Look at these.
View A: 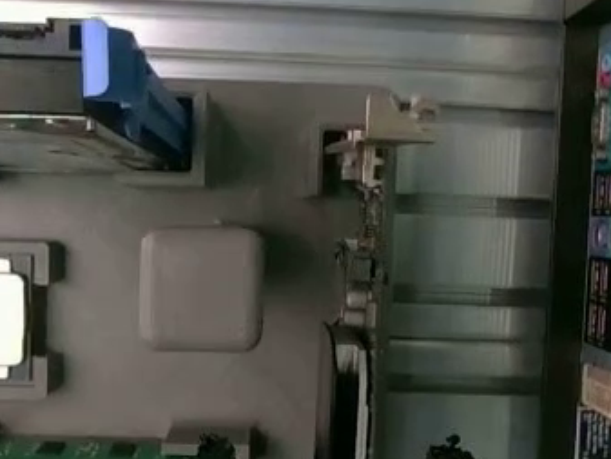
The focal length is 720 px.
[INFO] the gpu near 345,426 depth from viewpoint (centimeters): 23.4
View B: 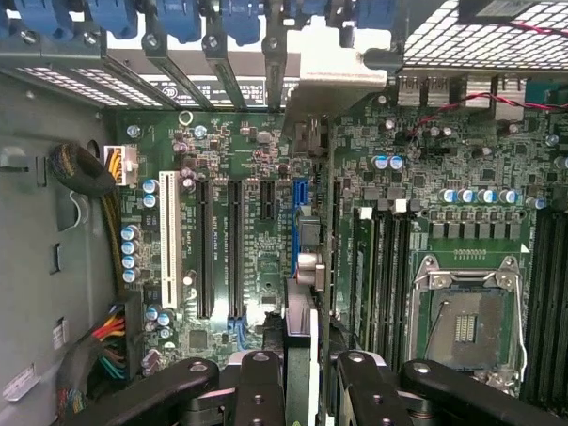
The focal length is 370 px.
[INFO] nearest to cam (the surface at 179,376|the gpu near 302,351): surface at 179,376
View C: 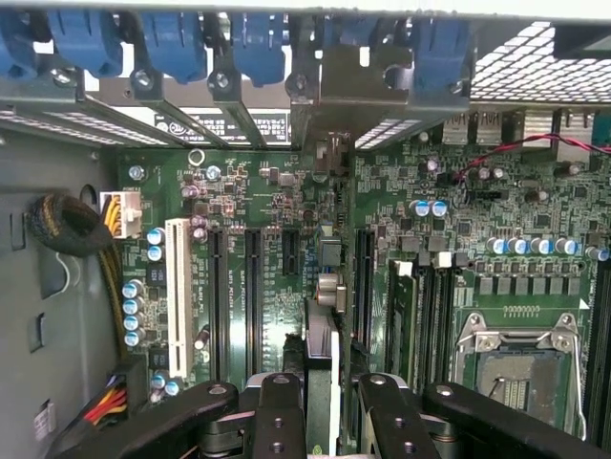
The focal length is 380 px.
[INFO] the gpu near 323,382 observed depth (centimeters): 12.8
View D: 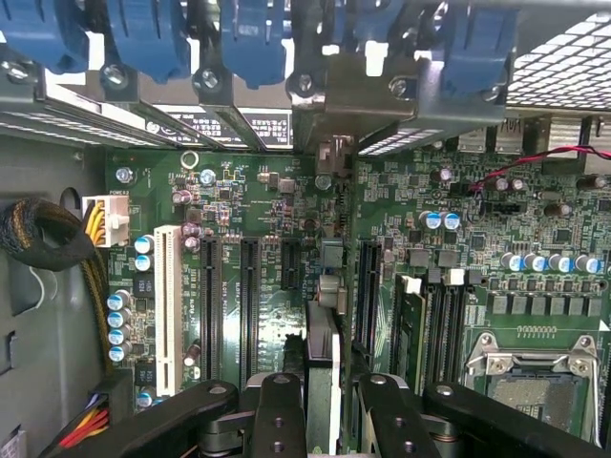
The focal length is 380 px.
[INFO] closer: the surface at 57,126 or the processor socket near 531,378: surface at 57,126
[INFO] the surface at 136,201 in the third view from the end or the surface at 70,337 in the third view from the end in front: surface at 70,337 in the third view from the end
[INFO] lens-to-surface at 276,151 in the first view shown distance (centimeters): 30.6
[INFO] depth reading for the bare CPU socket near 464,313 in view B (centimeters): 24.9
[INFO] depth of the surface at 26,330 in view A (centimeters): 28.9
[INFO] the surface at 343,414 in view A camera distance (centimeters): 23.4
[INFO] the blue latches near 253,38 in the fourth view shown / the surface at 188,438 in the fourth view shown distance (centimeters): 9.0
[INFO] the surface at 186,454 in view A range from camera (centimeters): 28.6
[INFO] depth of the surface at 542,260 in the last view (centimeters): 19.0
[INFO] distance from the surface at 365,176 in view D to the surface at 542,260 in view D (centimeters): 10.0
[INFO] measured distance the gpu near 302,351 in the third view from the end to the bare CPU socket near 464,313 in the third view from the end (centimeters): 16.9
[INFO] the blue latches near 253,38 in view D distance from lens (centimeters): 6.8
